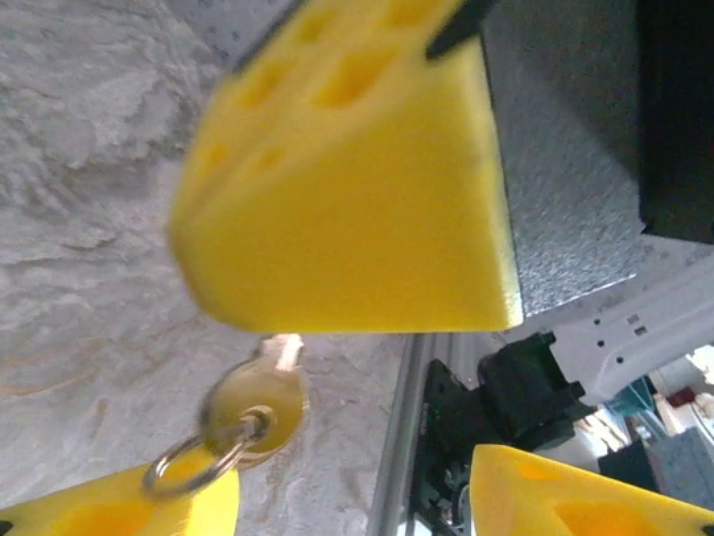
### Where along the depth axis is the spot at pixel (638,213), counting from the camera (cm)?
I'd say 8.0 cm.

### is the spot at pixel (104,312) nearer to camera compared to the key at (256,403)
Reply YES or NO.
NO

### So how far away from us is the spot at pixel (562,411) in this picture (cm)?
Its depth is about 41.2 cm.

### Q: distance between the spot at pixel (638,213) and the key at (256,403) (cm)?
approx 6.4 cm

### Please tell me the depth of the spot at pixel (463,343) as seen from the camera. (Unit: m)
Close to 0.687 m.

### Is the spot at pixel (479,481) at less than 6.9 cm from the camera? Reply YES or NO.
NO

